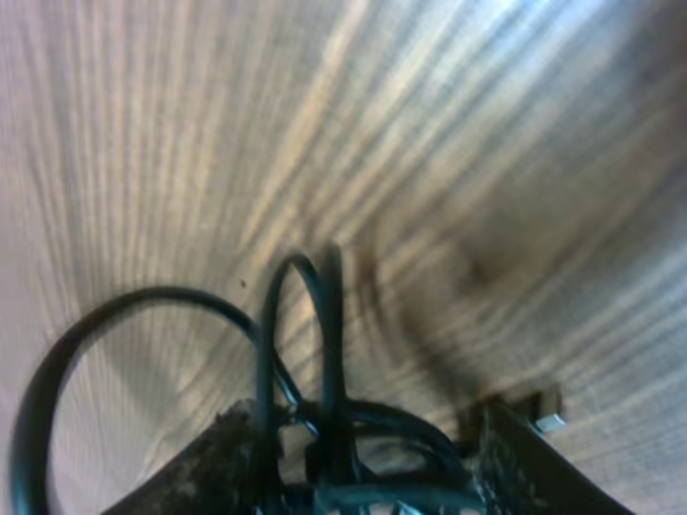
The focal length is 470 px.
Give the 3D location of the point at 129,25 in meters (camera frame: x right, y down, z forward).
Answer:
(-0.067, -0.073, 0.150)

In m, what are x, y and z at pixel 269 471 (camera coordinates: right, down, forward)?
(-0.014, 0.040, 0.088)

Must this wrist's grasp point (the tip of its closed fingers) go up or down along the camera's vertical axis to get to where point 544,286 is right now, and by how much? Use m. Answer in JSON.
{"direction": "up", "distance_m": 0.027}

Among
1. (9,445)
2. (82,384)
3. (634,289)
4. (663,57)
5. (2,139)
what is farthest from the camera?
(9,445)

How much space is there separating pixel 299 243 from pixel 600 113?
94 mm

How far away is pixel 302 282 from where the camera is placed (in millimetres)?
159

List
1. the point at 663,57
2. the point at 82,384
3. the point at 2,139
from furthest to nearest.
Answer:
the point at 82,384
the point at 2,139
the point at 663,57

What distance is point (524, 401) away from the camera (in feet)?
0.418

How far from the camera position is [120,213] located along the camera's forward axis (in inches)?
8.24

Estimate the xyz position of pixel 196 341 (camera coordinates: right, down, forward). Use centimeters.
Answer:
(-6.9, 3.9, 22.5)

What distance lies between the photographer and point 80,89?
182mm

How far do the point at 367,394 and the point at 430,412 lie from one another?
2.5 centimetres

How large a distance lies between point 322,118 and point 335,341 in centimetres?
7.4

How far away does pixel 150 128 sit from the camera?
6.62 inches

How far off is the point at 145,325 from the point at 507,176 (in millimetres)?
211

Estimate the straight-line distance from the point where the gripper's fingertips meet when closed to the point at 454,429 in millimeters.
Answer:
66

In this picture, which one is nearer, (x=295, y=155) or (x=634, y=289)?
(x=634, y=289)

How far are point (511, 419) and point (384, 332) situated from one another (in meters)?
0.070

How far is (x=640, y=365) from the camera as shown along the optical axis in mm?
102

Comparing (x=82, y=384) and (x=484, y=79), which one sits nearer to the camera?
(x=484, y=79)

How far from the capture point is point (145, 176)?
0.606ft

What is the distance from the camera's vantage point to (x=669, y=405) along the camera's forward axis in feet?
0.337

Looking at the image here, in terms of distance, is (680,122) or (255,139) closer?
(680,122)

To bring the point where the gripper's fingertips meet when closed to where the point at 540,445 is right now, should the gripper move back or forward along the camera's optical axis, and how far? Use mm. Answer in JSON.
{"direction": "back", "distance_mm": 24}

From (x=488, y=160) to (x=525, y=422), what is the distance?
7.8 cm

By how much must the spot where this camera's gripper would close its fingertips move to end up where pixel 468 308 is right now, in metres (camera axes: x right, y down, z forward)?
(0.027, -0.021, 0.029)

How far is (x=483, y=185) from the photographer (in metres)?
0.105
